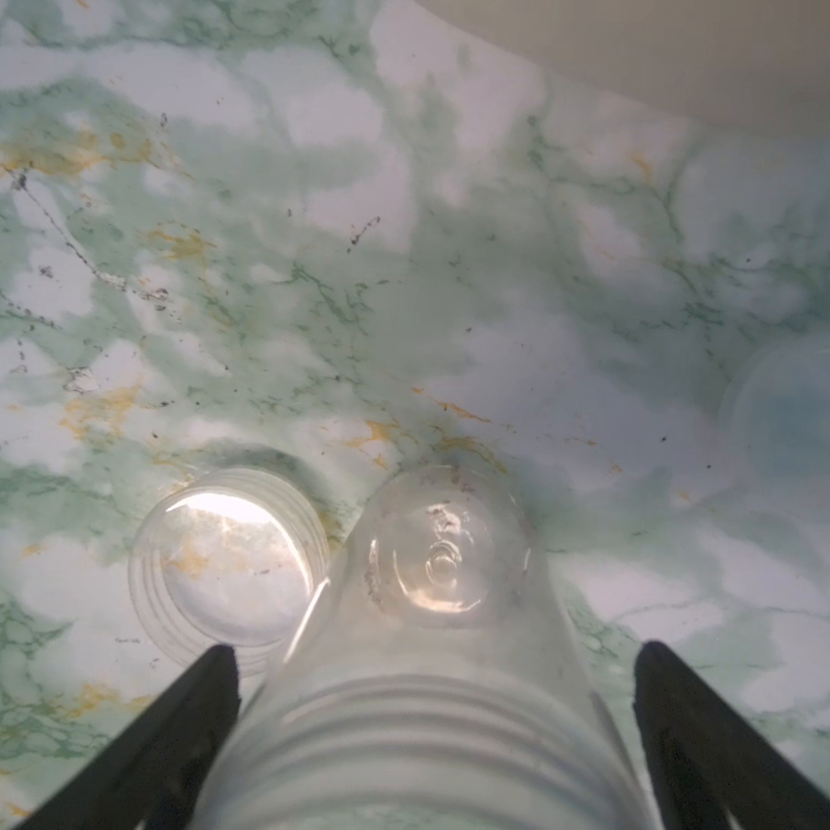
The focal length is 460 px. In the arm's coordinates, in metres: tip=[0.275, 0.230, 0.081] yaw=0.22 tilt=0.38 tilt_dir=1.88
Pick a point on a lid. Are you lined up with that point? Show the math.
Lid: pixel (229, 555)
Spot straight below the gripper: (432, 538)
Error right in the picture ≈ -0.076 m
Error up in the picture ≈ -0.009 m
Picture right, in the arm's axes = (cos(yaw), sin(yaw)) = (cos(0.22), sin(0.22)) = (0.976, 0.218)
Picture up, in the arm's axes = (-sin(yaw), cos(yaw)) = (-0.218, 0.976)
Move = error right * picture right + error up * picture up = -0.076 * (0.976, 0.218) + (-0.009) * (-0.218, 0.976) = (-0.072, -0.025) m
New position = tip + move = (0.275, 0.230) + (-0.072, -0.025) = (0.203, 0.205) m
Length of the move = sqrt((-0.072)^2 + (-0.025)^2) = 0.076 m
Lined up (within 0.02 m)? 0.076 >= 0.02, so no
